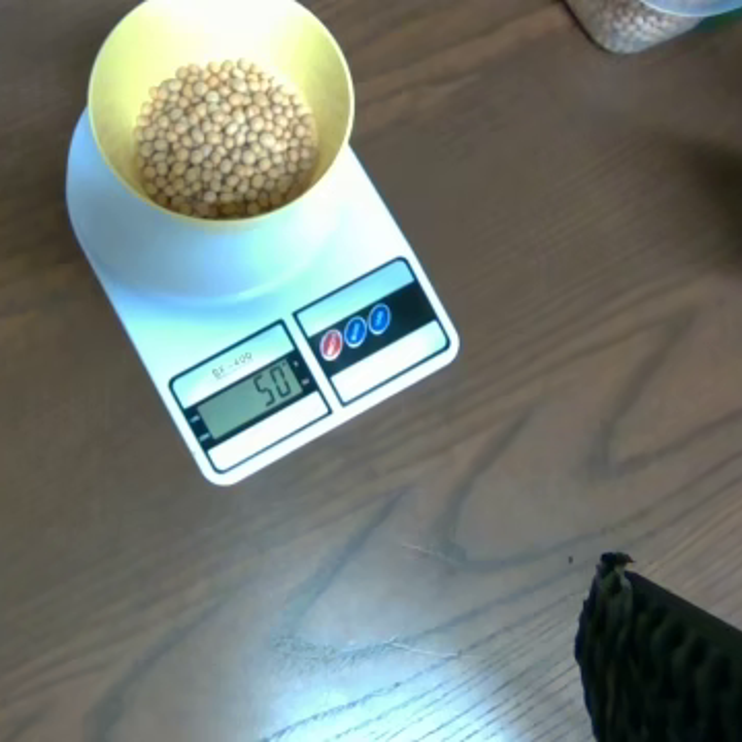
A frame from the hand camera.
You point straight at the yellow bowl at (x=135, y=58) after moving 3 inches left and 3 inches up.
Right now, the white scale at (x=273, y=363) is 10 inches from the gripper tips.
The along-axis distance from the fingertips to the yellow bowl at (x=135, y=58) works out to 11 inches.
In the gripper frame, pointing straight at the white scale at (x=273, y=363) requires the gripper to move down.
